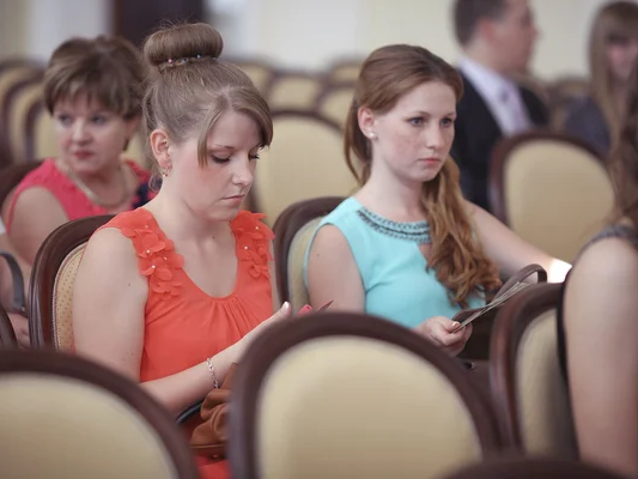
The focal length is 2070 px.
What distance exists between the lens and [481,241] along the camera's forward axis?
16.8ft

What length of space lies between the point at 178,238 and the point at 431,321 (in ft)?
1.75

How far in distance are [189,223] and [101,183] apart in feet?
6.30

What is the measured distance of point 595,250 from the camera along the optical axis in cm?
297

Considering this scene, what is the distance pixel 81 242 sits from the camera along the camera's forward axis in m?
4.29

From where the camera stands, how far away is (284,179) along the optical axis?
7316 millimetres

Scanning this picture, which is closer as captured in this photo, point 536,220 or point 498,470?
point 498,470

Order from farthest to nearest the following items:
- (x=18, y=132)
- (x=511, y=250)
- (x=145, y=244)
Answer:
1. (x=18, y=132)
2. (x=511, y=250)
3. (x=145, y=244)

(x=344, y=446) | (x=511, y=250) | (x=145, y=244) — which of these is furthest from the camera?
(x=511, y=250)

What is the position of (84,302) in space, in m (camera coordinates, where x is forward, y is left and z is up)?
(3.64, 0.41, -0.11)

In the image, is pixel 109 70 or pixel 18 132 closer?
pixel 109 70

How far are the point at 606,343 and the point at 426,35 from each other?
639 inches

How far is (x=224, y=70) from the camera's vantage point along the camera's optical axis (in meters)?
4.01

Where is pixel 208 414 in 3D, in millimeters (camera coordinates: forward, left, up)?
(3499, 187, -297)

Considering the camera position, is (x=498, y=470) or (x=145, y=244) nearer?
(x=498, y=470)

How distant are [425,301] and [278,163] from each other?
2607 mm

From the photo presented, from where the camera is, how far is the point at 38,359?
2568 millimetres

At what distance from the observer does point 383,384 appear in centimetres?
284

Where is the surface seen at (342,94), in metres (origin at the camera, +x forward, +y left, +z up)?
(10.99, -0.13, 0.77)

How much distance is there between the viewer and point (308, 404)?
2.72m

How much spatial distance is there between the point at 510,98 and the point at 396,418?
5.37 m

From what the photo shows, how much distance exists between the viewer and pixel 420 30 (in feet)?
62.5

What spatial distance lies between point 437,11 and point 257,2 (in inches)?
95.0
